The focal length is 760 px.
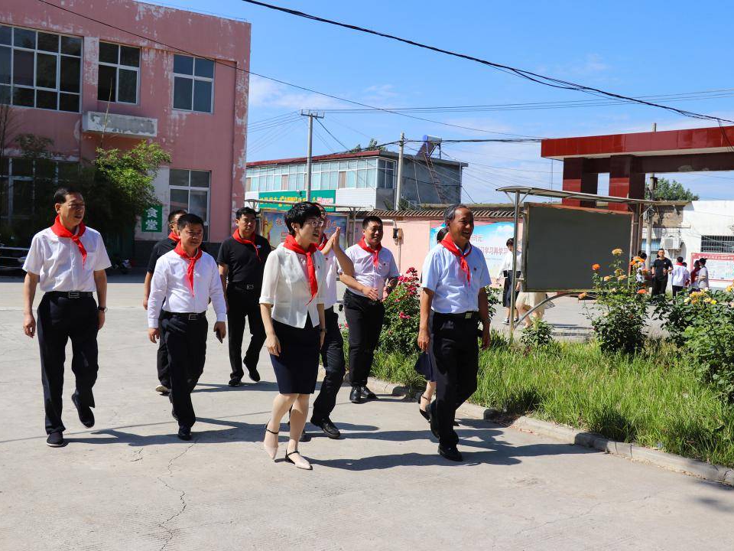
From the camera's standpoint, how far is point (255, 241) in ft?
27.2

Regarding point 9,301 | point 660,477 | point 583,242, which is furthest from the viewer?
point 9,301

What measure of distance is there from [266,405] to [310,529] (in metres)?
3.16

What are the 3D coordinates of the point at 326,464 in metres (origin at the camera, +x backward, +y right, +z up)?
(-5.55, -0.29, -1.39)

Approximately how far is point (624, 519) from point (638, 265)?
6.10 metres

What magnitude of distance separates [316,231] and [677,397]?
12.5 feet

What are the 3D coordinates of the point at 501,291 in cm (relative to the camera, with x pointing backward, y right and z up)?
(-1034, 182, -22)

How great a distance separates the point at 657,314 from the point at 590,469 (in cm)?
446

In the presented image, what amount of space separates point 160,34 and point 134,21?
1020 millimetres

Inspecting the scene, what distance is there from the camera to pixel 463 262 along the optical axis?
19.6 feet

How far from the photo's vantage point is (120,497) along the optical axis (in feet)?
15.2

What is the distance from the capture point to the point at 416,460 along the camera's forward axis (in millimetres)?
5772

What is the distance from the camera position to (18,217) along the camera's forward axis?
85.7ft

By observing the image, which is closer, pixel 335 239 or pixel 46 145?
pixel 335 239

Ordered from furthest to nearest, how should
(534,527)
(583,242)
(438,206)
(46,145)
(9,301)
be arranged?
1. (438,206)
2. (46,145)
3. (9,301)
4. (583,242)
5. (534,527)

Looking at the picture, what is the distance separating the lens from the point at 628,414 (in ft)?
21.6

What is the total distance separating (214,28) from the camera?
96.2ft

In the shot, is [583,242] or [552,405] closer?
[552,405]

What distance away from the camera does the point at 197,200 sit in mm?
30018

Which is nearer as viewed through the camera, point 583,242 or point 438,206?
point 583,242

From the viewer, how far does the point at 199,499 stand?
15.4ft

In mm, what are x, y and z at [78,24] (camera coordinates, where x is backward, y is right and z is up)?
(-26867, -10303, 8966)

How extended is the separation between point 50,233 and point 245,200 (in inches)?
835
